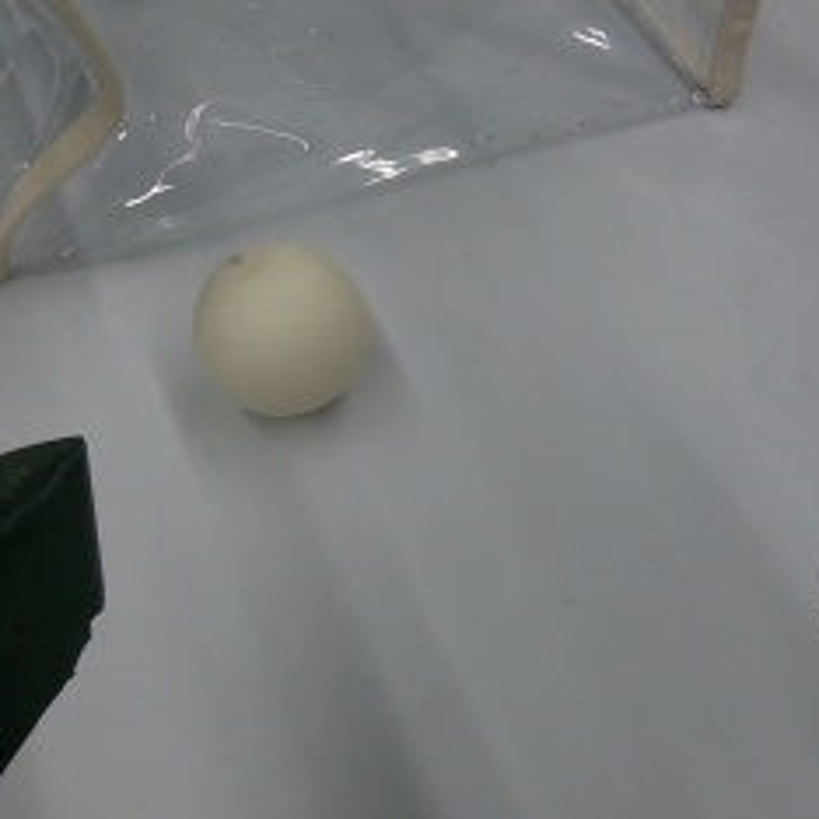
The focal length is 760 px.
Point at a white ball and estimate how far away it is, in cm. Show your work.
Position in the image: (281, 327)
Edge pixels: (218, 267), (342, 391)
Size in the image = √((342 − 218)² + (391 − 267)²) = 175 px
Physical size ≈ 3.8 cm
Distance = focal length × physical size ÷ size in the image = 760 × 3.8 ÷ 175 = 16.5 cm
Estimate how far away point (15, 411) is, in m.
0.185
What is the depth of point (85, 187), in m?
0.219
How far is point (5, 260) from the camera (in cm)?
19.7
